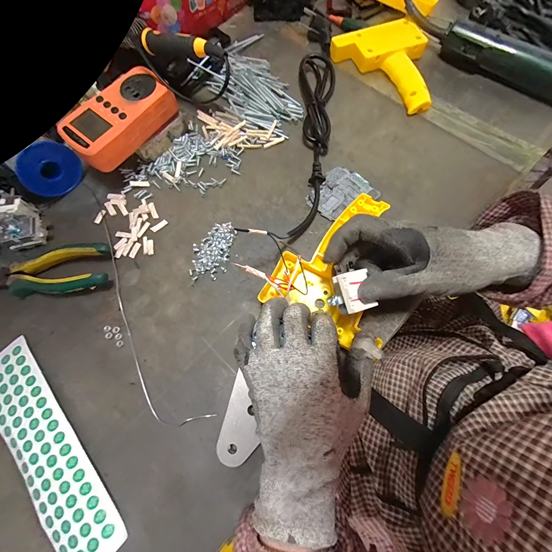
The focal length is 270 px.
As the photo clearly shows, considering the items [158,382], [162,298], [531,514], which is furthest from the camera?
[162,298]

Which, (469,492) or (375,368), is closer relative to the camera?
(469,492)

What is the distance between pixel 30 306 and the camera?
297 mm

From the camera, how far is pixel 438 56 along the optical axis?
40.2cm

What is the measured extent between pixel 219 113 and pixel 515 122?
402mm

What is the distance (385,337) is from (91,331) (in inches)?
12.27

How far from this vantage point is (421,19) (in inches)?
15.15

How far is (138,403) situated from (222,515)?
125 millimetres

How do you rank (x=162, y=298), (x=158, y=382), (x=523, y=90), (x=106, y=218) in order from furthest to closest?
(x=523, y=90) → (x=106, y=218) → (x=162, y=298) → (x=158, y=382)

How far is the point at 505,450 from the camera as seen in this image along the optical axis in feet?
0.653

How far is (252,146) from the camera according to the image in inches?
14.07

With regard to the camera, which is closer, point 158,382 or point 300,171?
point 158,382

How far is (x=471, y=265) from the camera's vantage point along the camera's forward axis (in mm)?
210

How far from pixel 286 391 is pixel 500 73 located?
507mm

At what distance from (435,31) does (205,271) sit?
47.4 centimetres

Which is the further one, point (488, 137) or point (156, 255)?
point (488, 137)

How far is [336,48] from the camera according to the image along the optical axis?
383 millimetres

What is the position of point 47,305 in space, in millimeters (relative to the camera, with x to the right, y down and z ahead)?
(-252, 33, 295)

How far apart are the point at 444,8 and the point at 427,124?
0.911ft

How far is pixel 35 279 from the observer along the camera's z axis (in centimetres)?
28.8

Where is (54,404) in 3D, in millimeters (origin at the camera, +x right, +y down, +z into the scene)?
(-216, 125, 259)

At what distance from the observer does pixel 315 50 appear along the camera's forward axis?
0.410 m

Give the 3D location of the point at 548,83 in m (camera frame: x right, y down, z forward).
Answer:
(0.359, -0.255, 0.353)
